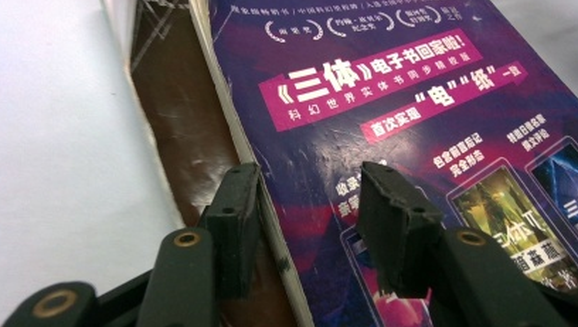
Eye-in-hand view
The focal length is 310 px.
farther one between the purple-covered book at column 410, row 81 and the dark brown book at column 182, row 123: The purple-covered book
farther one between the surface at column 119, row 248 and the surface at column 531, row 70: The surface at column 531, row 70
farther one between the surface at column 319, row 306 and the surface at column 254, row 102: The surface at column 254, row 102
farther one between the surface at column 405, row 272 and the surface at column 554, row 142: The surface at column 554, row 142
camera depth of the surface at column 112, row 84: 0.135 meters
